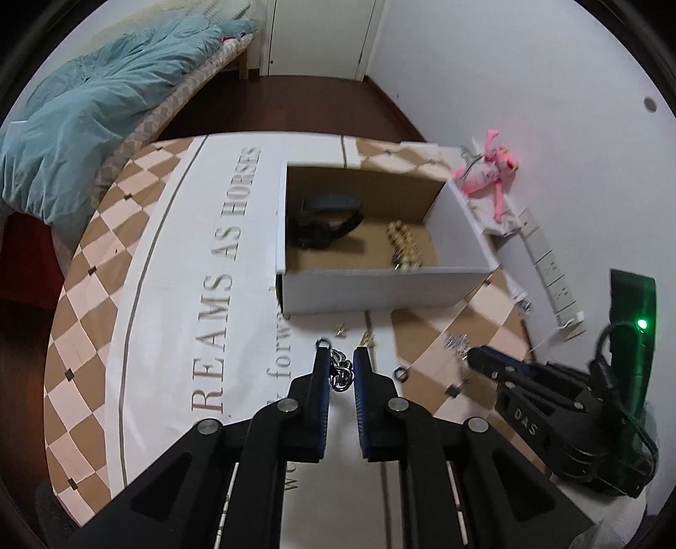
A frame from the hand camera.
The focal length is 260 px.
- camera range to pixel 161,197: 259mm.
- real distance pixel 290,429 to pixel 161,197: 326mm.
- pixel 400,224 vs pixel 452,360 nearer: Pixel 452,360.
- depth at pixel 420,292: 217mm.
